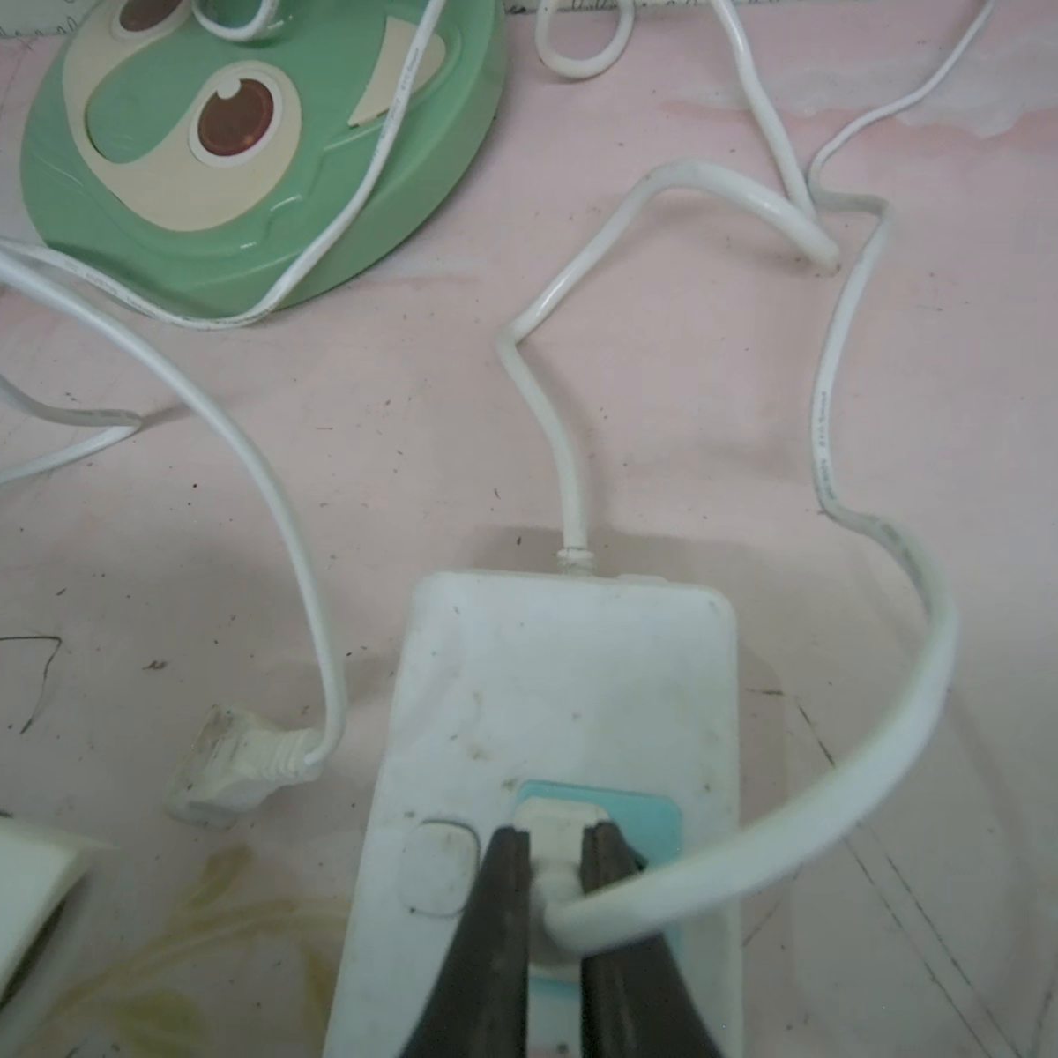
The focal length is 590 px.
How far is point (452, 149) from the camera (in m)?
0.218
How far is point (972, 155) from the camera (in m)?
0.209
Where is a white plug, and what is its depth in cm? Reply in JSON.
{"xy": [242, 758], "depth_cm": 14.6}
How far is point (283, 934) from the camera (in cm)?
14.6
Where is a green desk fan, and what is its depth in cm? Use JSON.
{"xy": [196, 141], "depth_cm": 21.8}
